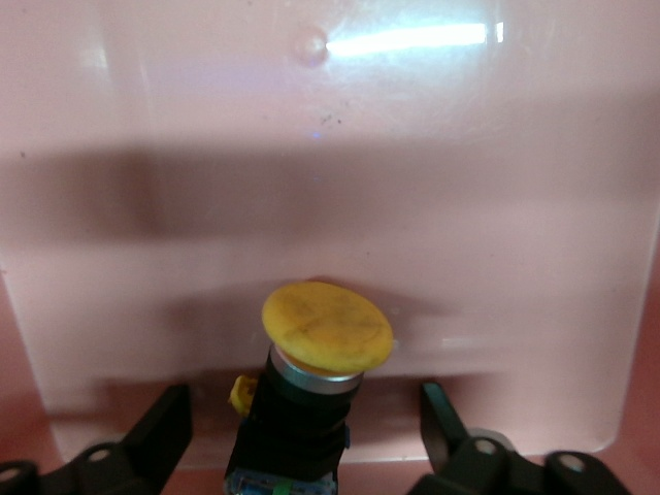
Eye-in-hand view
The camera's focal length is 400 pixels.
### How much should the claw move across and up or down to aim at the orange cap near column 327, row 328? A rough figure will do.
right 1 centimeter and up 4 centimeters

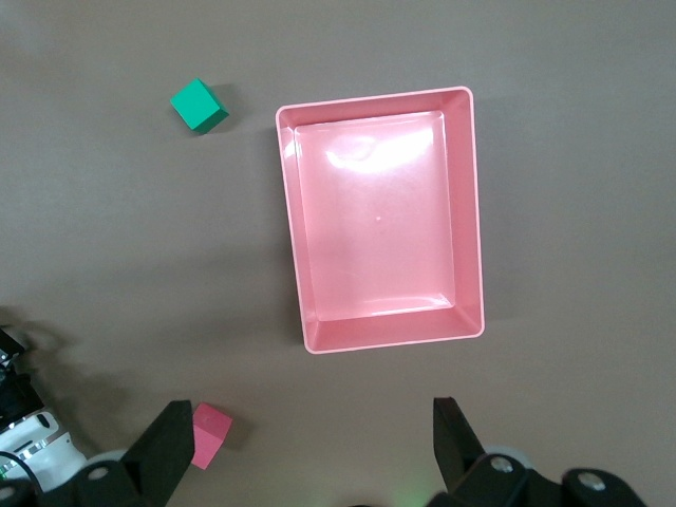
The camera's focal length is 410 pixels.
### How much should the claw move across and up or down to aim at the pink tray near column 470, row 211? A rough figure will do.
right 18 centimeters and up 7 centimeters

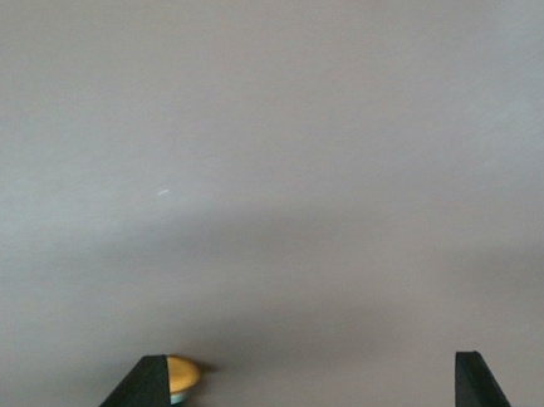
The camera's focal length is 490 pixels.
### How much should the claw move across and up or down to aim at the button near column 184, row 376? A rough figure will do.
left 10 centimeters and down 9 centimeters

